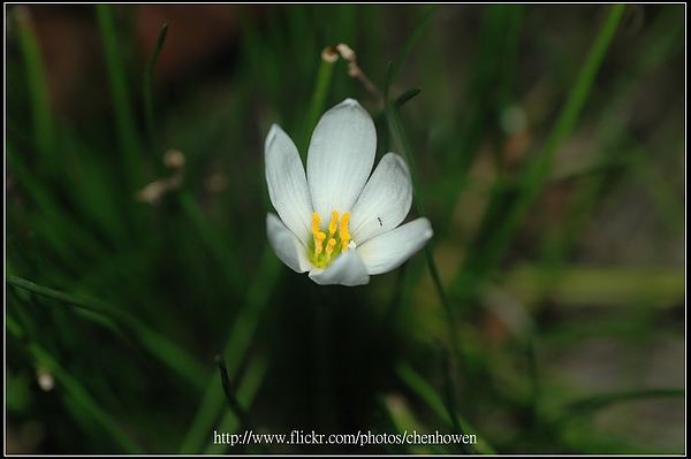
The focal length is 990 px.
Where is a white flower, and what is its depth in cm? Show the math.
Pixel: (341, 203)
Endpoints: (313, 134), (369, 281)
Size in pixels = √((369 − 313)² + (281 − 134)²) = 157 px
Actual size ≈ 3.8 cm
Depth = focal length × actual size / size in pixels = 990 × 3.8 / 157 = 24.0 cm
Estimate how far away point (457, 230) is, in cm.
39.0
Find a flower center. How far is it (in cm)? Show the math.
Pixel: (328, 242)
Endpoints: (316, 266), (346, 212)
Size in pixels = √((346 − 316)² + (266 − 212)²) = 62 px
Actual size ≈ 1.5 cm
Depth = focal length × actual size / size in pixels = 990 × 1.5 / 62 = 24.0 cm
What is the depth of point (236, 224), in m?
0.351
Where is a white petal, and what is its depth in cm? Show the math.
Pixel: (340, 158)
Endpoints: (327, 223), (354, 100)
Size in pixels = √((354 − 327)² + (223 − 100)²) = 126 px
Actual size ≈ 3.1 cm
Depth = focal length × actual size / size in pixels = 990 × 3.1 / 126 = 24.4 cm
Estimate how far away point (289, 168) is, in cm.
23.9
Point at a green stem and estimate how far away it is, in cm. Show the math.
Pixel: (131, 323)
Endpoints: (7, 277), (205, 372)
Size in pixels = √((205 − 7)² + (372 − 277)²) = 220 px
Actual size ≈ 6.4 cm
Depth = focal length × actual size / size in pixels = 990 × 6.4 / 220 = 28.8 cm
